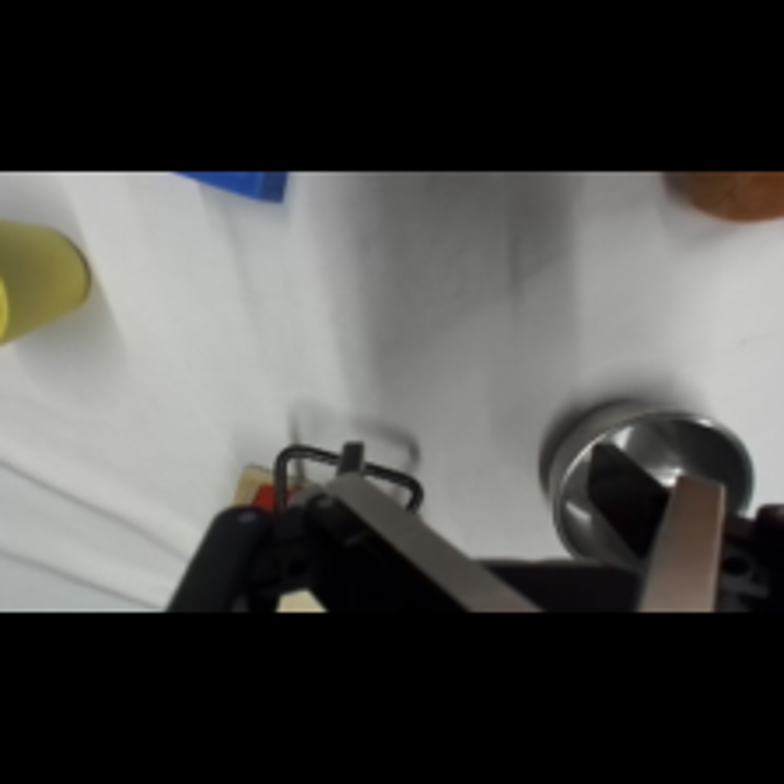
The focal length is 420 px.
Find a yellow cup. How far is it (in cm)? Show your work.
Pixel: (43, 274)
Endpoints: (45, 229), (45, 323)
Span in the image = 323 - 229 = 94 px
Real span ≈ 5.8 cm
Depth = focal length · real span / span in the image = 420 · 5.8 / 94 = 25.9 cm
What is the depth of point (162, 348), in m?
0.304
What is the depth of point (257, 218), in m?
0.274
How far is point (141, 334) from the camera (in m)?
0.301
